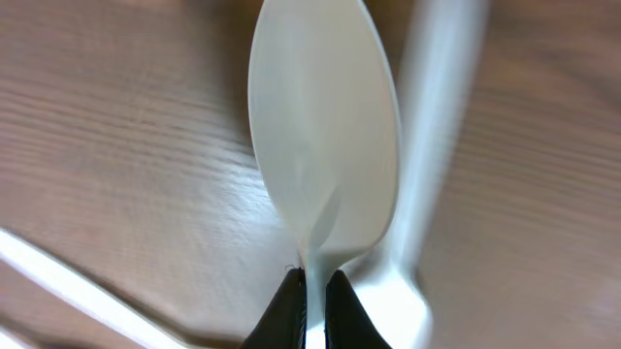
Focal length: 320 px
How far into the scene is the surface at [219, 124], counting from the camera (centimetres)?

Approximately 11.9 centimetres.

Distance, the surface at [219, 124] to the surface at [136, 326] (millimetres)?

Approximately 125 millimetres.

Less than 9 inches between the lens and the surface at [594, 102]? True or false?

True.

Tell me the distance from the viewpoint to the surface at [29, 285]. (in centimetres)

Approximately 15.4 centimetres.

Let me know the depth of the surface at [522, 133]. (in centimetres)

Approximately 12.1 centimetres.

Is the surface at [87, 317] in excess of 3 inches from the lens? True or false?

True.

